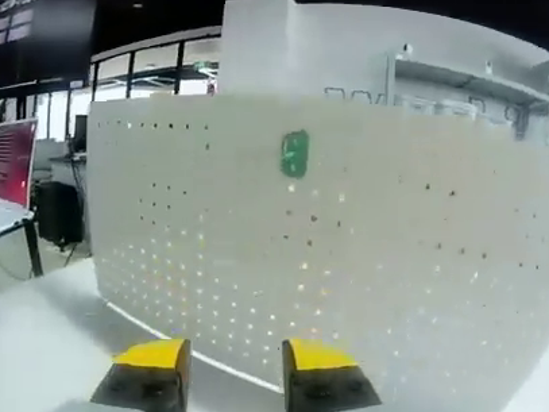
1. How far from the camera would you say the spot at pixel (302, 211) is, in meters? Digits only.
0.28
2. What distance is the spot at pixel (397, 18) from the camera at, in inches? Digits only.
85
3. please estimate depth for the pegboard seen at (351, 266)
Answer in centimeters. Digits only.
27
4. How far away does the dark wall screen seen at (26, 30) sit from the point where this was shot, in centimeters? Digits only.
37
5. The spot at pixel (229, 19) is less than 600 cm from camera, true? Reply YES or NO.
YES
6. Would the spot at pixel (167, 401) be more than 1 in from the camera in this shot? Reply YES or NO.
YES
